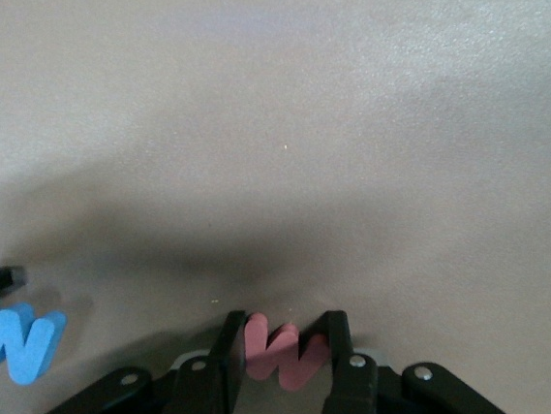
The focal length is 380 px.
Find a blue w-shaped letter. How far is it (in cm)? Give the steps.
Position in the image: (27, 340)
Opposite edges: (33, 308), (33, 382)
Size in the image = 382 - 308 = 74 px
True size ≈ 3.0 cm
Distance = focal length · true size / size in the image = 380 · 3.0 / 74 = 15.4 cm
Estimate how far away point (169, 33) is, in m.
0.145
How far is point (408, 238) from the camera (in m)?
0.151
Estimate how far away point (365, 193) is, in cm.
14.9
